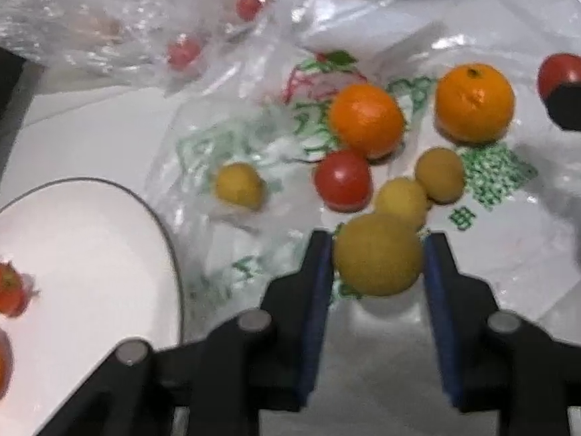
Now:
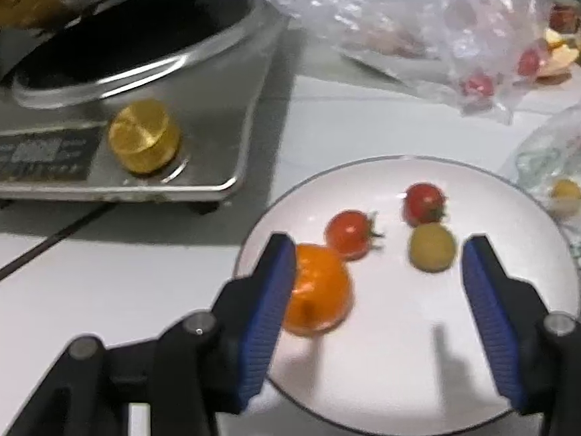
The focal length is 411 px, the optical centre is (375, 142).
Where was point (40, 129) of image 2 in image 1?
out of view
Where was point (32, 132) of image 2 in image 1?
out of view
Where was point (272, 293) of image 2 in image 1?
on the gripper
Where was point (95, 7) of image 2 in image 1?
out of view
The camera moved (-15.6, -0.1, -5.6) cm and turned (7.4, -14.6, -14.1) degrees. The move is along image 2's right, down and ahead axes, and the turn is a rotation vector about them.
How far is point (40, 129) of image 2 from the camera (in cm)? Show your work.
In image 1: out of view, so can't triangulate
Estimated depth ~ 22.5 cm
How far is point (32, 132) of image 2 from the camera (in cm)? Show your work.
In image 1: out of view, so can't triangulate
Estimated depth ~ 22.3 cm
